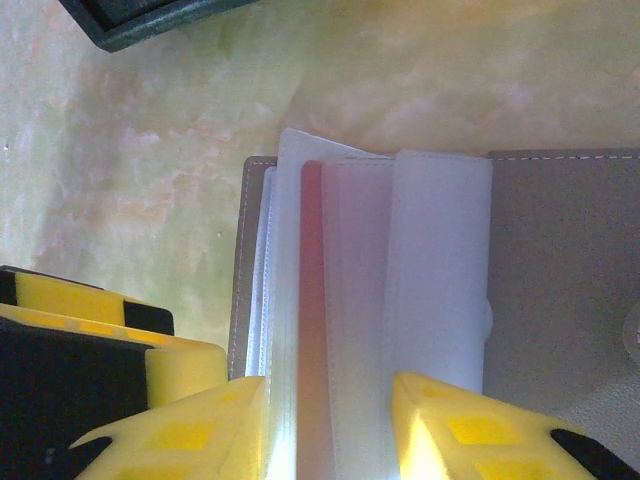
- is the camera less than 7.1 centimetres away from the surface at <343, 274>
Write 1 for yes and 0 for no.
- 0
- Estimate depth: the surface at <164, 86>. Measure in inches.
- About 8.4 inches
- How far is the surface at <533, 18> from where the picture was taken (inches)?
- About 4.6 inches
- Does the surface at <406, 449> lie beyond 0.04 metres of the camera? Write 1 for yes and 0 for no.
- 1
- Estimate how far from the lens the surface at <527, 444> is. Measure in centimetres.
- About 6.1 centimetres
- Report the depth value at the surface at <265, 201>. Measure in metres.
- About 0.169 metres
